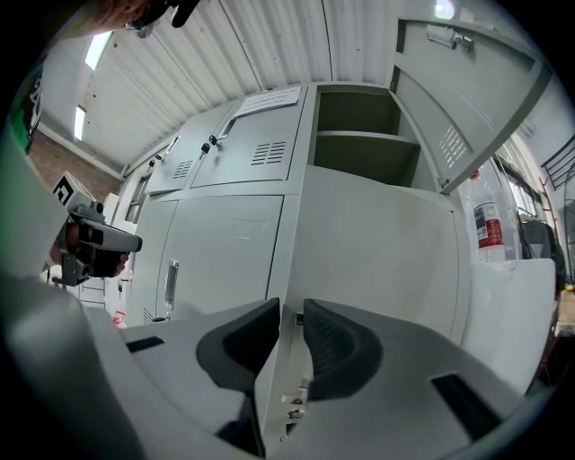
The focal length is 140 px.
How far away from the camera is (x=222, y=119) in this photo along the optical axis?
0.36 meters

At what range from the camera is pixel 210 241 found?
0.23m

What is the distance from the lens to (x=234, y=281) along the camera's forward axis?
195 mm

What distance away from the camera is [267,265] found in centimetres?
19.0

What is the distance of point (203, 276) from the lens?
0.21m

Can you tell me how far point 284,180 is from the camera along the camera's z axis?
0.738 ft

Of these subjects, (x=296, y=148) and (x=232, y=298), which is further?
(x=296, y=148)

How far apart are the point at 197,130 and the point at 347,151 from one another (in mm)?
534

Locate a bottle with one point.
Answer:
(485, 225)

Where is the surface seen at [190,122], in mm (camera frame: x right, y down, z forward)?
(-448, -495, 423)

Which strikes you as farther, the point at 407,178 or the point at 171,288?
the point at 407,178

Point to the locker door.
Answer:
(378, 242)

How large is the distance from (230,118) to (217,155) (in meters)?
0.19

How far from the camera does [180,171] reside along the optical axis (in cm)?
32.4

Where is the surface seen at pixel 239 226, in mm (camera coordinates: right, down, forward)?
(-85, -10, 219)

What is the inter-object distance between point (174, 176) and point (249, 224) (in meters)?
0.34

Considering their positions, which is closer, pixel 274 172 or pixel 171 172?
pixel 274 172

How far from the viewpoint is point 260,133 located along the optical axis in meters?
0.28

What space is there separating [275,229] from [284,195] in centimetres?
5.9
